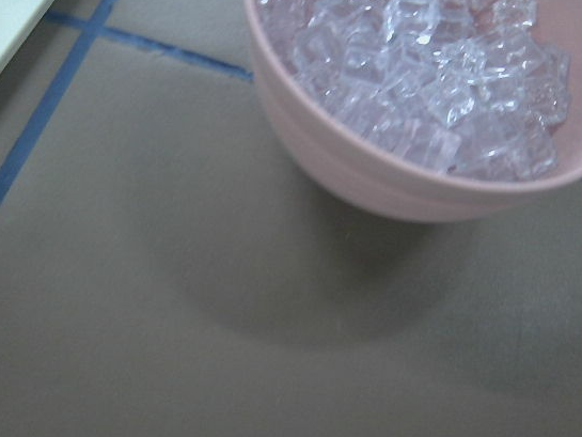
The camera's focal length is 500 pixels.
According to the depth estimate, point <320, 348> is 25 centimetres from the camera.
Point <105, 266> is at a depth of 25 centimetres.
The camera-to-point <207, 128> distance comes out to 30 centimetres.
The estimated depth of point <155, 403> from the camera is 22 centimetres.
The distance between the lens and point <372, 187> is 22 centimetres.
